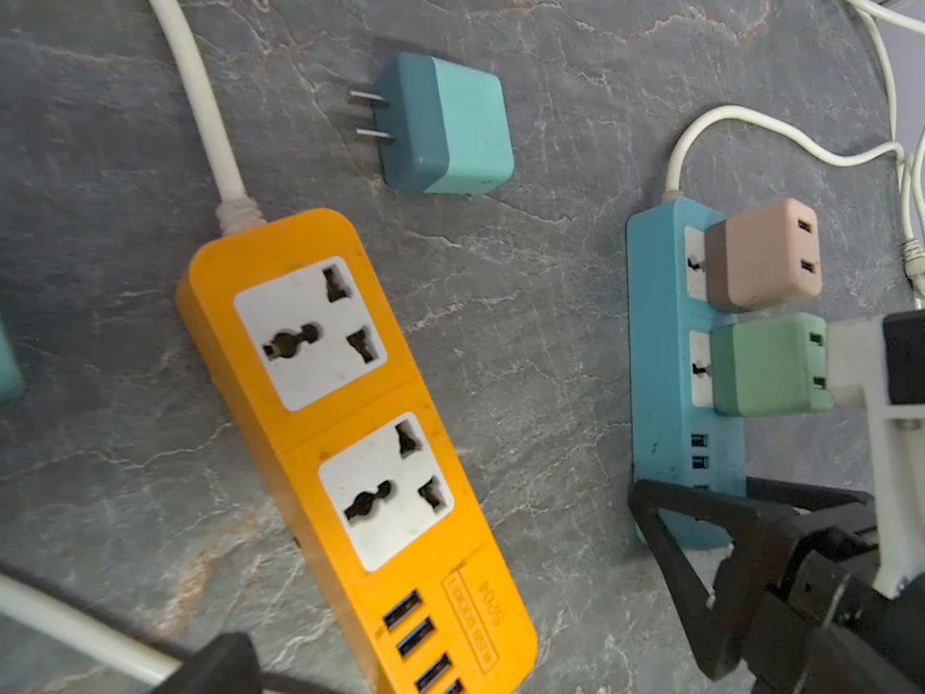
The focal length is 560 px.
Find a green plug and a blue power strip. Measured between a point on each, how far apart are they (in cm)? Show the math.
Green plug: at (767, 364), depth ≈ 25.1 cm
Blue power strip: at (660, 376), depth ≈ 26.8 cm
Difference across the image ≈ 4.4 cm
Depth difference = 26.8 - 25.1 = 1.7 cm
Straight-line distance = sqrt(difference across the image^2 + depth difference^2) = sqrt(4.4^2 + 1.7^2) = 4.7 cm
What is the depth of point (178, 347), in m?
0.168
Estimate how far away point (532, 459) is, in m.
0.240
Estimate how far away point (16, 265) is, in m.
0.148
